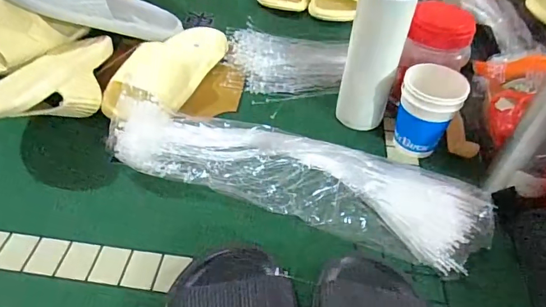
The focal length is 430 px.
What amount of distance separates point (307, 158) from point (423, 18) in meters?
0.232

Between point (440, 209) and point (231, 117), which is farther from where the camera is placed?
point (231, 117)

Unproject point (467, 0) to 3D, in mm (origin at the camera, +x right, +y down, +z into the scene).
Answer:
(401, -316, 884)

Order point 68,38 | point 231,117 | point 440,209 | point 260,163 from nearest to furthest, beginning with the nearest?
point 440,209, point 260,163, point 231,117, point 68,38

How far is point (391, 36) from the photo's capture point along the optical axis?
1.618 ft

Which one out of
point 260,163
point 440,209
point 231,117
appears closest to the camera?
point 440,209

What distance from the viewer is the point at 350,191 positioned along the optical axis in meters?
0.475

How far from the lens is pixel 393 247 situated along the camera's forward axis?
0.438 m

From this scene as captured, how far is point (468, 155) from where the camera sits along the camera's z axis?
53.0 cm

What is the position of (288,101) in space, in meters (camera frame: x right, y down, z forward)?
(0.022, -0.075, 0.614)

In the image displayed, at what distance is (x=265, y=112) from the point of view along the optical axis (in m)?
0.597

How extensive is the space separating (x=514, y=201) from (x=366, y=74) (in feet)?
0.706

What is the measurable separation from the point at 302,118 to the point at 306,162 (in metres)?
0.112

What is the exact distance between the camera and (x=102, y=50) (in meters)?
0.630

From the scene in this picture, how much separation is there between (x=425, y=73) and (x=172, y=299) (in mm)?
367

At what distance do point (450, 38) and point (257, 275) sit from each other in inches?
14.97

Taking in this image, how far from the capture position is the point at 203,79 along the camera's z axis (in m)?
0.636

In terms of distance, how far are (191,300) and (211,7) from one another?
611 mm

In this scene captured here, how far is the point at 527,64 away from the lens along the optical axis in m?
0.502

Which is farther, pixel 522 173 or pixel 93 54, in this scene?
pixel 93 54

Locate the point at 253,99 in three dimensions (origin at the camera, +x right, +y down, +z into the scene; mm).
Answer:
(-29, -77, 620)

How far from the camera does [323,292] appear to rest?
377 millimetres
